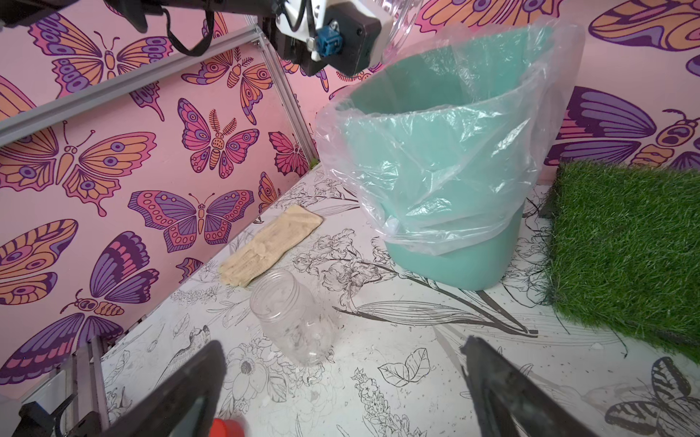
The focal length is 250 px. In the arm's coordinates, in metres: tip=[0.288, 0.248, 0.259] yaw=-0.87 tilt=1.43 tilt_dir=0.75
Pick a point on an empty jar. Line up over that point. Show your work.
Empty jar: pixel (292, 322)
Where the gripper would land: below the image
Error right in the image ≈ -0.118 m
Error up in the image ≈ 0.123 m
Image right, in the arm's axes = (cos(yaw), sin(yaw)) = (cos(-0.87), sin(-0.87)) = (0.645, -0.764)
Image up, in the arm's axes = (-sin(yaw), cos(yaw)) = (0.764, 0.645)
Move = error right · image right + error up · image up = -0.118 · (0.645, -0.764) + 0.123 · (0.764, 0.645) = (0.018, 0.169) m
Goal = tip + move = (0.288, 0.248) + (0.018, 0.169) = (0.306, 0.417) m
Length of the move = √(0.018² + 0.169²) = 0.170 m
Lined up to begin with (within 0.02 m)? 0.170 ≥ 0.02, so no
